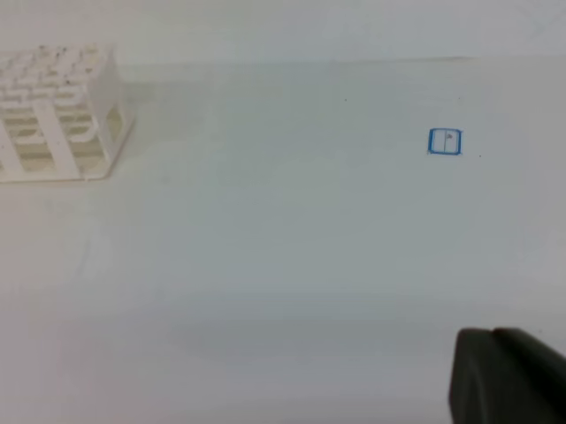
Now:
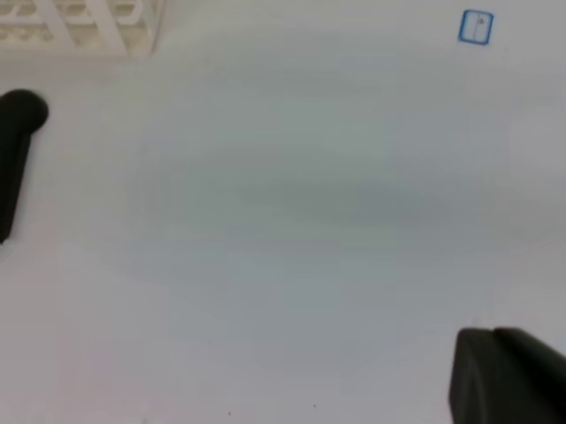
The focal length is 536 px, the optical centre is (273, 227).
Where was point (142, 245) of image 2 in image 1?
[67, 370]
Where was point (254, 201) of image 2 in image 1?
[214, 312]
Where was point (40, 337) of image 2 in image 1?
out of view
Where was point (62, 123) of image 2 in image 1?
out of view
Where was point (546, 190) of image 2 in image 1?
[561, 283]
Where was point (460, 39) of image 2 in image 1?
[430, 152]
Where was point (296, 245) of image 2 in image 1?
[267, 358]
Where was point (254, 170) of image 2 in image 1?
[214, 278]
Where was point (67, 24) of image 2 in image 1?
[17, 148]
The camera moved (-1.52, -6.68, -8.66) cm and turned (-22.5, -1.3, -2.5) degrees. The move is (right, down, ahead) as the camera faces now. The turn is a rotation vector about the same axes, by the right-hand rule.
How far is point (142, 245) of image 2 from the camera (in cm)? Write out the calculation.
Match in image 1: (67, 370)
Lens distortion: small
With the camera's turn undone = (67, 370) rotated by (22.5, 1.3, 2.5) degrees = (84, 147)
Disparity in y = 147 − 245 = -98 px
Pixels from centre = 147 − 227 = -80 px
Depth = (focal length × move down − pixels from centre × move ahead) / disparity = (536 × (-6.68) − (-80) × (-8.66)) / (-98) = (-3580.48 − 692.8) / (-98) = -4273.28 / (-98) = 43.6 cm
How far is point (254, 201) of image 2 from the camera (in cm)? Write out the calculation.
Match in image 1: (214, 312)
Lens distortion: small
With the camera's turn undone = (214, 312) rotated by (22.5, 1.3, 2.5) degrees = (227, 96)
Disparity in y = 96 − 201 = -105 px
Pixels from centre = 96 − 227 = -131 px
Depth = (focal length × move down − pixels from centre × move ahead) / disparity = (536 × (-6.68) − (-131) × (-8.66)) / (-105) = (-3580.48 − 1134.46) / (-105) = -4714.94 / (-105) = 44.9 cm
